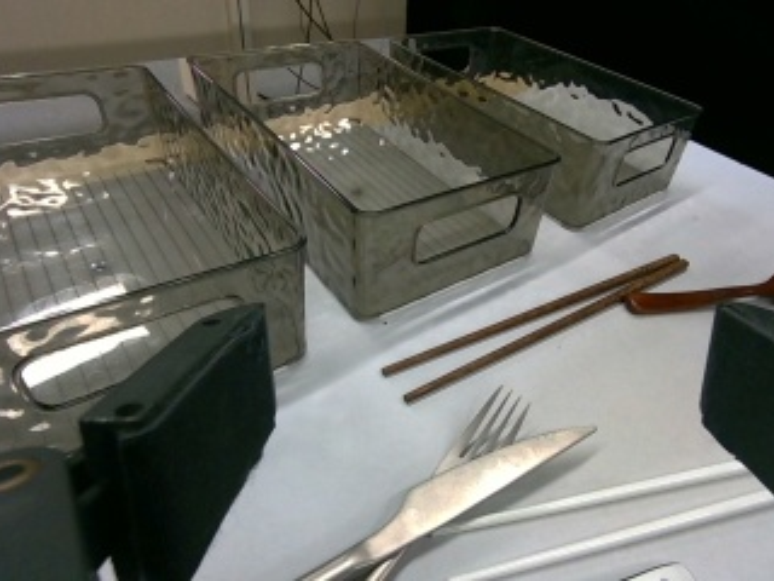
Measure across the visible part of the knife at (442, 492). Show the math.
True span ≈ 1.8 cm
Edges: (433, 478), (456, 515)
Apparent span = √((456 - 433)² + (515 - 478)²) = 44 px
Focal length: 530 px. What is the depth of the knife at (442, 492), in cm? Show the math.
Depth = focal length · true span / apparent span = 530 · 1.8 / 44 = 21.7 cm
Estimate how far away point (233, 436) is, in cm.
8.1
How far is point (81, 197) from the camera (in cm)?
36.9
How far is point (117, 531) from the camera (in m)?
0.06
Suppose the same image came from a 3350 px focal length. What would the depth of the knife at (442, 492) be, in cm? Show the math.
Depth = focal length · true span / apparent span = 3350 · 1.8 / 44 = 137.0 cm
